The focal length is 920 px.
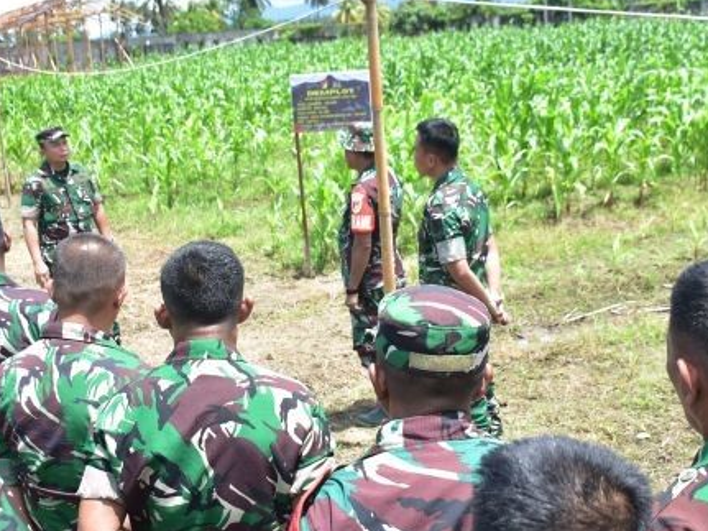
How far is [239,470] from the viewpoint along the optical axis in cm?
235

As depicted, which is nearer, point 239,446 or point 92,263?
point 239,446

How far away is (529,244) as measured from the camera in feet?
33.6

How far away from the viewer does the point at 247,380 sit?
7.94ft

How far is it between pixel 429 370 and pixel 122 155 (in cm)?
1521

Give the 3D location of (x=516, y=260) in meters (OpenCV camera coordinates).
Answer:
(1.71, -0.05, 9.71)

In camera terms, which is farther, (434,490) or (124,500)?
(124,500)

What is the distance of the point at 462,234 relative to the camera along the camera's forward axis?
16.8 feet

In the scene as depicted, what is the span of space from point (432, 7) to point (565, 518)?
240 ft

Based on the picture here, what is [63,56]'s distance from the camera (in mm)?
46892

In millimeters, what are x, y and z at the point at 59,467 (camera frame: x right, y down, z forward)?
(-921, 633, 2871)

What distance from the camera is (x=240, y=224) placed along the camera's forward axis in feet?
40.8

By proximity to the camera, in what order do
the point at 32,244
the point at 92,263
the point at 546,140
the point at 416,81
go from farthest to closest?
the point at 416,81, the point at 546,140, the point at 32,244, the point at 92,263

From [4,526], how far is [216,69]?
30903 millimetres

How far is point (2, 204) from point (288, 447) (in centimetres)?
1551

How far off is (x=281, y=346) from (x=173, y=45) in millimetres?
55665

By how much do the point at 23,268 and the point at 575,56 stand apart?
1894 cm

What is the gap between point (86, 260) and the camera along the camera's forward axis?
3.10 meters

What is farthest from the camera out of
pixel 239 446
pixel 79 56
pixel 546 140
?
pixel 79 56

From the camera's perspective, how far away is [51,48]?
136ft

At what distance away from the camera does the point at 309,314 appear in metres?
8.84

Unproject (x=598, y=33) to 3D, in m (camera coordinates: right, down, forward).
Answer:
(8.93, -8.44, 33.93)
